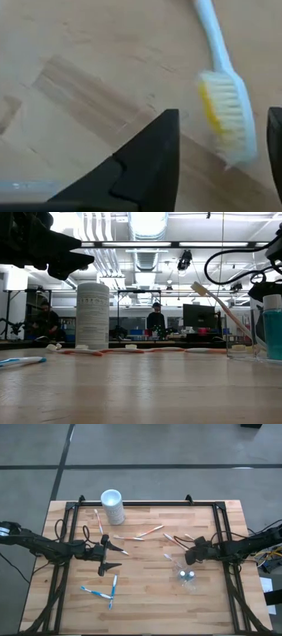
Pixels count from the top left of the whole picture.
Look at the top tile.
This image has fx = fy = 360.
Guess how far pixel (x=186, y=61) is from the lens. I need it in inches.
~5.8 inches
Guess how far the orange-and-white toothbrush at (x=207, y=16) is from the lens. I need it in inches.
~5.6 inches
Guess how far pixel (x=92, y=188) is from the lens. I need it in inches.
~2.6 inches
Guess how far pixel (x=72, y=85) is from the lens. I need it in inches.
~6.6 inches
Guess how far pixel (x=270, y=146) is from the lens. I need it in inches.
~4.0 inches
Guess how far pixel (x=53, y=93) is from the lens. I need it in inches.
~6.7 inches
